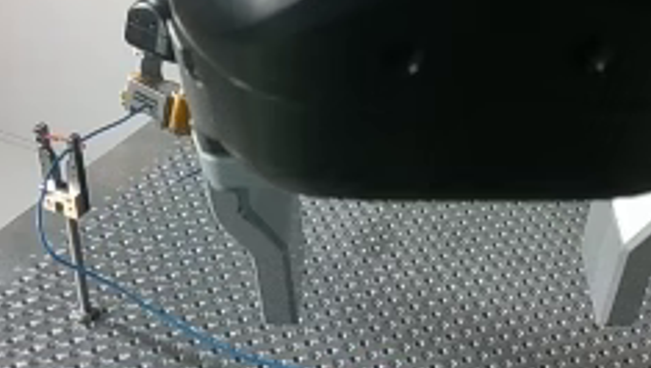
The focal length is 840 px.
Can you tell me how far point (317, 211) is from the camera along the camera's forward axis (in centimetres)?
81.7

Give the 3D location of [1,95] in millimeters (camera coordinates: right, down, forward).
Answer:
(-766, -207, 2086)

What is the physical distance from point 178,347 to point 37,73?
149.5 cm

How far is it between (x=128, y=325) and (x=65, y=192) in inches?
5.09

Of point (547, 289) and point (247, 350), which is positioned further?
point (547, 289)

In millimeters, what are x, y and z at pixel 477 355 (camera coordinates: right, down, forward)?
(122, 138, 663)

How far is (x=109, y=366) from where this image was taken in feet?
2.087

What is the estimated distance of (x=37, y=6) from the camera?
189.2cm

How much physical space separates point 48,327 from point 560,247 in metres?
0.461

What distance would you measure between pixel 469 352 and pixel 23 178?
1.625m

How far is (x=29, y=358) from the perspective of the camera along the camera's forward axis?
2.098 feet

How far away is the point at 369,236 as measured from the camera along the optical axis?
78.8 centimetres

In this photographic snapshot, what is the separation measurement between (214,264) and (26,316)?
157mm

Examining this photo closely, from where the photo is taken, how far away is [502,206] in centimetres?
84.5

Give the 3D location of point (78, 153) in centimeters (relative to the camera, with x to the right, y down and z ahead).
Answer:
(-16.6, -2.0, 58.6)

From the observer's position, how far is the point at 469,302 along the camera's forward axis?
2.352 feet

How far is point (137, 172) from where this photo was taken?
0.854 m

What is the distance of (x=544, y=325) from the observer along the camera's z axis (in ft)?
2.287

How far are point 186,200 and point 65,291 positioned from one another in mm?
160
